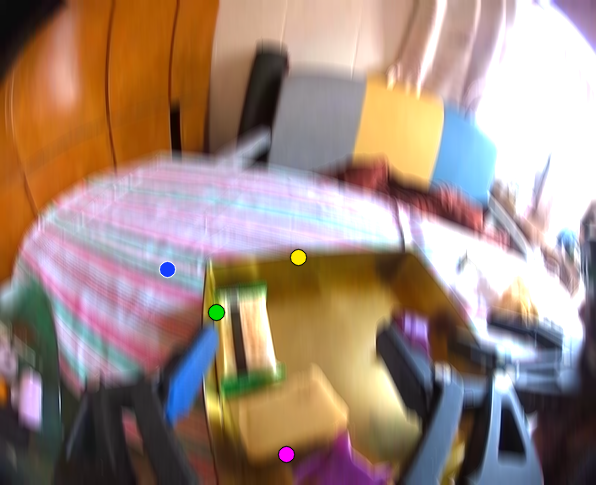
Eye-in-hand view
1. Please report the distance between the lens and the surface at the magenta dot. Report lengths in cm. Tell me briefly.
About 14.7 centimeters from the camera.
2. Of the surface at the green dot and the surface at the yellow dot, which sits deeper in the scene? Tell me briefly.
I think the surface at the yellow dot.
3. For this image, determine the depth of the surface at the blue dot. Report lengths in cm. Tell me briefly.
The camera is 28.5 centimeters from the surface at the blue dot.
